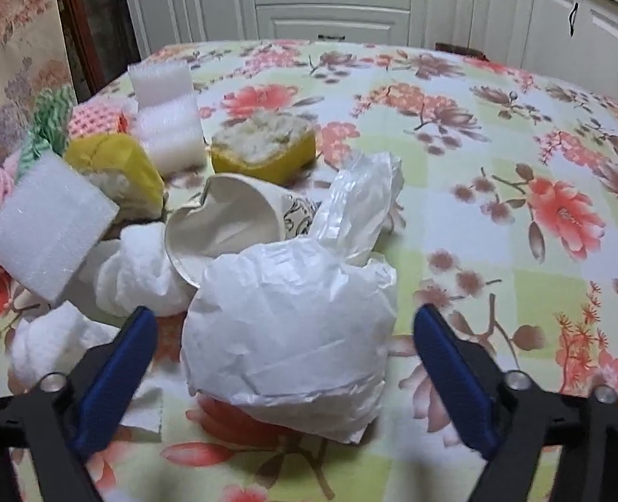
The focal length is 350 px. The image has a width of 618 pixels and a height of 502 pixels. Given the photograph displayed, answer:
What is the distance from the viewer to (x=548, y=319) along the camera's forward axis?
0.525 feet

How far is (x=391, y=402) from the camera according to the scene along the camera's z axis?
0.468 feet

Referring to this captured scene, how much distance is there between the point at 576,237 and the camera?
0.19m

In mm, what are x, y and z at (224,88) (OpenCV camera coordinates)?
(-90, -175, 342)

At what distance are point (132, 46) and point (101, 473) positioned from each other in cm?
226.3

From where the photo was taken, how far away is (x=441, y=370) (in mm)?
94

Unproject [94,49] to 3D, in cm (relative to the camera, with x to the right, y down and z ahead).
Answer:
(-118.4, -109.3, 144.1)

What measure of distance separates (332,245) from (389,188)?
0.05 meters

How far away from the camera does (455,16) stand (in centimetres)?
120.6

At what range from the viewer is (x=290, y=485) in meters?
0.12

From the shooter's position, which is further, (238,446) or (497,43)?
(497,43)

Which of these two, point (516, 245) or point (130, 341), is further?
point (516, 245)

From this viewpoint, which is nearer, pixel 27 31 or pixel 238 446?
pixel 238 446

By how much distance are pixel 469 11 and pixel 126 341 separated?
1701 mm

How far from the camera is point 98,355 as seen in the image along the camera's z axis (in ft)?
0.26

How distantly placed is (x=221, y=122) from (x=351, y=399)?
26.1cm

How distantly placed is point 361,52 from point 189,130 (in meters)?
0.28

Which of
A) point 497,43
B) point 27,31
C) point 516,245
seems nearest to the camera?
point 516,245

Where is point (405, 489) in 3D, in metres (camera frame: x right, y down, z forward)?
(0.041, 0.099, 0.117)

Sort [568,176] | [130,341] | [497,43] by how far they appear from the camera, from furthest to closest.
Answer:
[497,43] → [568,176] → [130,341]

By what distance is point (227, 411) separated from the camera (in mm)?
142

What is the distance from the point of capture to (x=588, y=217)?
20.5 cm

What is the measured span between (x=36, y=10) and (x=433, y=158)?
722 millimetres
